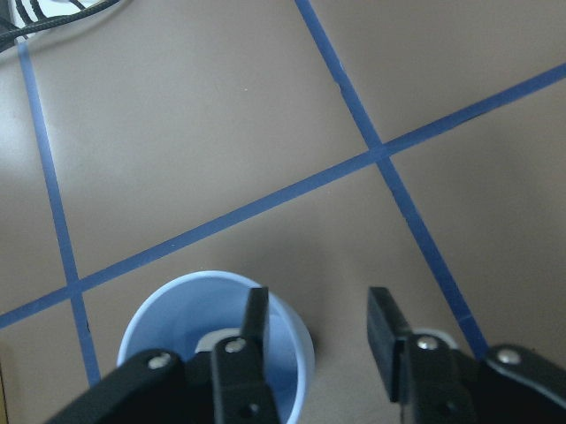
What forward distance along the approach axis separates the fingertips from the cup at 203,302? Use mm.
Around 60 millimetres
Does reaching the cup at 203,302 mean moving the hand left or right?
Left
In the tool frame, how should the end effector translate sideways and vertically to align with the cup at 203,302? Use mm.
Left by 60 millimetres / down by 24 millimetres
